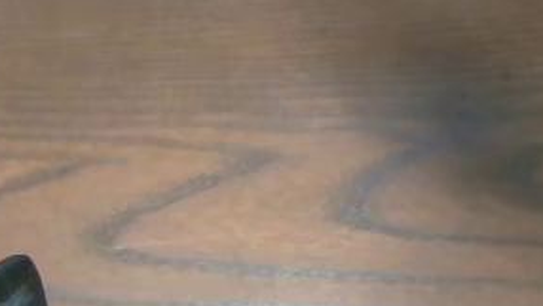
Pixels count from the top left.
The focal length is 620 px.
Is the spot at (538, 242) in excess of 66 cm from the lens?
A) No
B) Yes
A

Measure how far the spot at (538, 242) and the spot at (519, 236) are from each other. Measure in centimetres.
1.0 cm.

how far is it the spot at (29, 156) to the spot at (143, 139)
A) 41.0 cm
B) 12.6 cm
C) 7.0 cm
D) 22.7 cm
C

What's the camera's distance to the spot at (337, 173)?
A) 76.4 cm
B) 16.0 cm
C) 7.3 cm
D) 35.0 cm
D

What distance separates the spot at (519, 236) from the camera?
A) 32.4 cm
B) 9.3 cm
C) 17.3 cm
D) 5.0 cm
A

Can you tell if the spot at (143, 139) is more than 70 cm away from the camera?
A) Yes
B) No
B

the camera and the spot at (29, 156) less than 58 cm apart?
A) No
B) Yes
B

